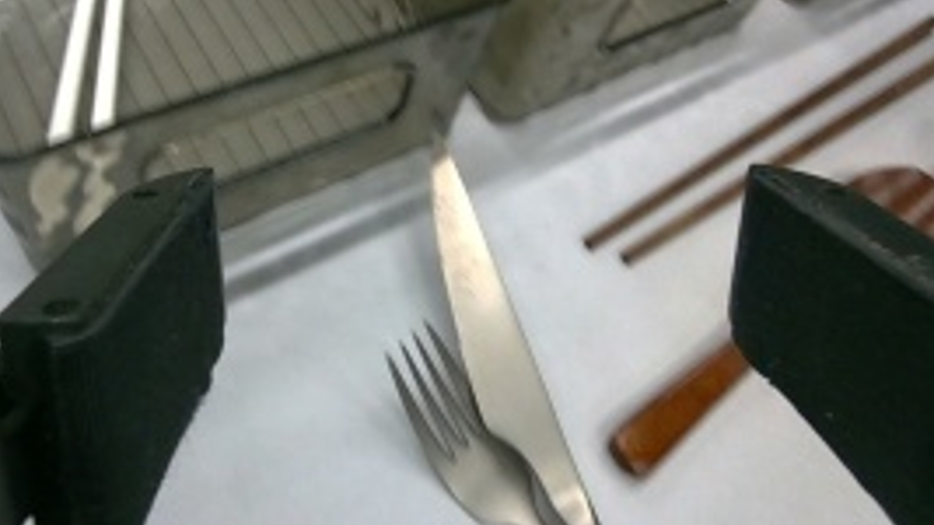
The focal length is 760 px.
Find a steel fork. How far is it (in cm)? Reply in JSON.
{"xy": [477, 467], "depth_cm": 22.1}
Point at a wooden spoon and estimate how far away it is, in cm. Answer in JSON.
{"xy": [900, 187], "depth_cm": 29.4}
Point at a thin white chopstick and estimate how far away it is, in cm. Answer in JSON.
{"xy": [78, 47], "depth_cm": 26.9}
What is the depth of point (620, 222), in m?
0.281
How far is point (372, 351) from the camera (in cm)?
23.8
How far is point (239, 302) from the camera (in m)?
0.238
